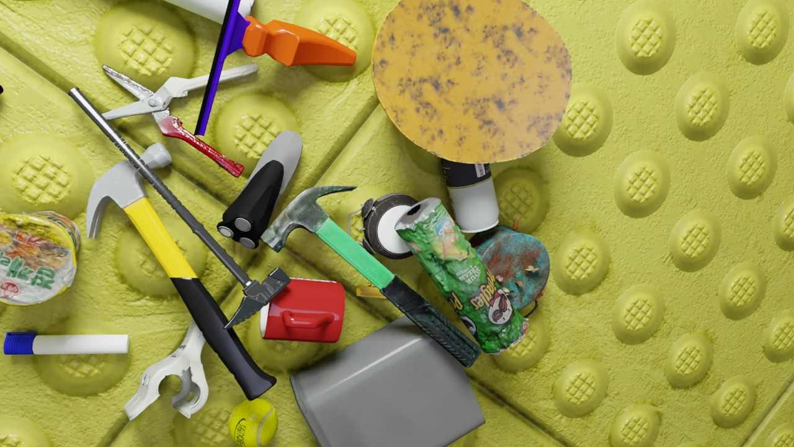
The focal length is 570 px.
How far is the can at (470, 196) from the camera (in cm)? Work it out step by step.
Edge pixels: (463, 163), (479, 232)
Real span parallel to the image plane ≈ 10.0 cm
Span in the image = sqrt((479 - 463)^2 + (232 - 163)^2) = 71 px
Distance from the camera = focal length * real span / span in the image = 570 * 10.0 / 71 = 80.3 cm
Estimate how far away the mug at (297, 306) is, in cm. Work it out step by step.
Edge pixels: (260, 311), (344, 311)
Real span parallel to the image plane ≈ 10.9 cm
Span in the image = 344 - 260 = 84 px
Distance from the camera = focal length * real span / span in the image = 570 * 10.9 / 84 = 74.0 cm
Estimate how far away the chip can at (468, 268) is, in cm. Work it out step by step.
Edge pixels: (412, 205), (514, 345)
Real span parallel to the image plane ≈ 23.0 cm
Span in the image = sqrt((514 - 412)^2 + (345 - 205)^2) = 173 px
Distance from the camera = focal length * real span / span in the image = 570 * 23.0 / 173 = 75.8 cm
